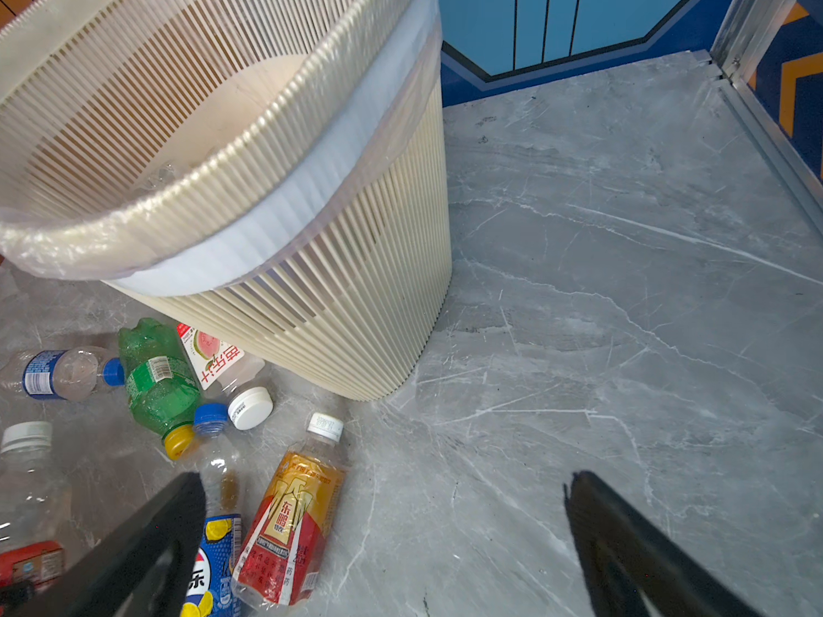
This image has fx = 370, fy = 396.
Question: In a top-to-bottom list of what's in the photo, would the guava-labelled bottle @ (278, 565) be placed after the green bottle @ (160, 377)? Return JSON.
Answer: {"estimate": "yes"}

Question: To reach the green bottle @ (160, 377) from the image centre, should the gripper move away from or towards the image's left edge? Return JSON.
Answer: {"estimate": "towards"}

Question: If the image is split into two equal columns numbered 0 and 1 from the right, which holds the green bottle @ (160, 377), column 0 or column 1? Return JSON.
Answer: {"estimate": "column 1"}

